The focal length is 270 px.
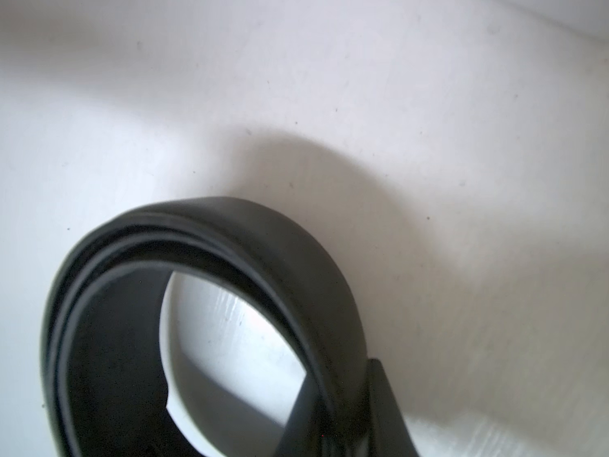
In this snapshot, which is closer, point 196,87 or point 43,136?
point 196,87

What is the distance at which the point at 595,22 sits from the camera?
72 millimetres

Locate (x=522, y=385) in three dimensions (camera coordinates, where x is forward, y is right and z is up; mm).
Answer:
(90, 78, -52)

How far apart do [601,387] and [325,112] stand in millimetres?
130

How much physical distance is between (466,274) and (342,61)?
84mm

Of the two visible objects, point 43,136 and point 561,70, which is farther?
point 43,136

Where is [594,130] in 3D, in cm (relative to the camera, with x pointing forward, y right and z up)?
(7.4, 9.1, 2.9)

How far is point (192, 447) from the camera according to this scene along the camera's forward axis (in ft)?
0.462

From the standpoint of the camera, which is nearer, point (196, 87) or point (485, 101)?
point (485, 101)

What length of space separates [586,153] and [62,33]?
0.221 m

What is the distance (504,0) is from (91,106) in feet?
0.570

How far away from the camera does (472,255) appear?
0.296 ft

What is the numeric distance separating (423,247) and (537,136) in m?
0.050

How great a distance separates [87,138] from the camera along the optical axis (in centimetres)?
14.2

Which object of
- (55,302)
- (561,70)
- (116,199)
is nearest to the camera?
(561,70)

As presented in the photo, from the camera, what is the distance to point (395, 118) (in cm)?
9.3

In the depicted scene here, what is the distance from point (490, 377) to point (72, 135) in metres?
0.206

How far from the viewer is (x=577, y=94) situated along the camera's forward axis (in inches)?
2.95

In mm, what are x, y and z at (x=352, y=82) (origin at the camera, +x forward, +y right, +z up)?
(97, 18, 50)

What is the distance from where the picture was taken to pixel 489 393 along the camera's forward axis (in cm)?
9.4

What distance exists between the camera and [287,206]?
11.1cm

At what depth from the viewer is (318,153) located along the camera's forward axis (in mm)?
104

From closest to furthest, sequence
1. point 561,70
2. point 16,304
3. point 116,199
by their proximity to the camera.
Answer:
point 561,70
point 116,199
point 16,304
